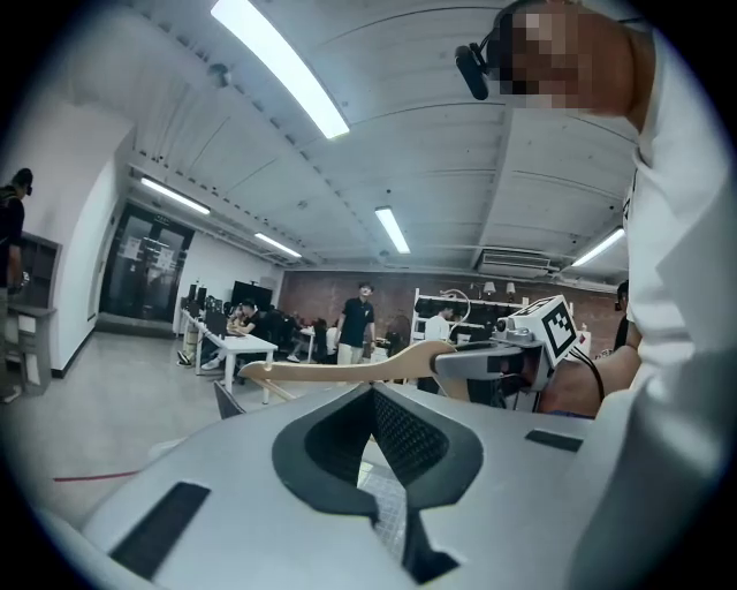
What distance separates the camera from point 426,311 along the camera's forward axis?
122.09 inches

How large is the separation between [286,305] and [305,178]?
4.149 meters

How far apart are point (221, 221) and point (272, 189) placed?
1731 millimetres

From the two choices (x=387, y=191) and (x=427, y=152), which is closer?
(x=427, y=152)

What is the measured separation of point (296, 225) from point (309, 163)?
1752mm

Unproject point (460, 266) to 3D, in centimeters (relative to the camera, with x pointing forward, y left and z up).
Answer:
(357.9, -203.7, 68.0)

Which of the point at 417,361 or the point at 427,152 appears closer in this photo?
the point at 417,361

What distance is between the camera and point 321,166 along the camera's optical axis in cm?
170.3

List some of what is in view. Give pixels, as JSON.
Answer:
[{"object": "hanger", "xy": [346, 370]}]

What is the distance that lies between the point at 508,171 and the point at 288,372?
6.654 ft

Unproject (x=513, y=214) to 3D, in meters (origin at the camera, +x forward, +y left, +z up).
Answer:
(1.806, -1.940, 1.108)

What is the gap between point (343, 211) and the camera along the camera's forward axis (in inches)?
95.37

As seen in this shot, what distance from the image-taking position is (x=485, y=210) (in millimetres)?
1910

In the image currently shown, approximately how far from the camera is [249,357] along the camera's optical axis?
2.250m

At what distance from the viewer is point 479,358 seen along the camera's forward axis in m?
0.157

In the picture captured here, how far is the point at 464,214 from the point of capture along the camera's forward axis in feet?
6.968

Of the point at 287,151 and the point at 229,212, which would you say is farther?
the point at 229,212

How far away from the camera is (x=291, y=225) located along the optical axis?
126.12 inches
